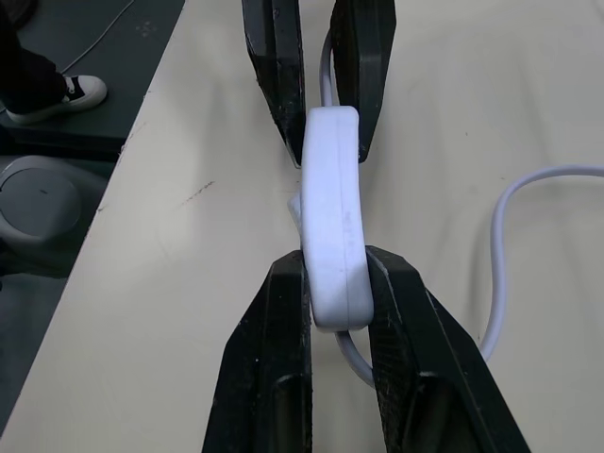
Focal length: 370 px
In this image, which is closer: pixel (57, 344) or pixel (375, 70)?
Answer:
pixel (375, 70)
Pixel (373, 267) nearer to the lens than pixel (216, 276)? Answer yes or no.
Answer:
Yes.
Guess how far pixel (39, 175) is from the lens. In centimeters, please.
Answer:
31.8
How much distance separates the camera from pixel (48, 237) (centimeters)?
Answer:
30.9
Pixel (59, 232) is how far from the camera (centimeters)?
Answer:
31.2
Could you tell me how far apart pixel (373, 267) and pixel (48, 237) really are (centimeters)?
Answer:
31.9
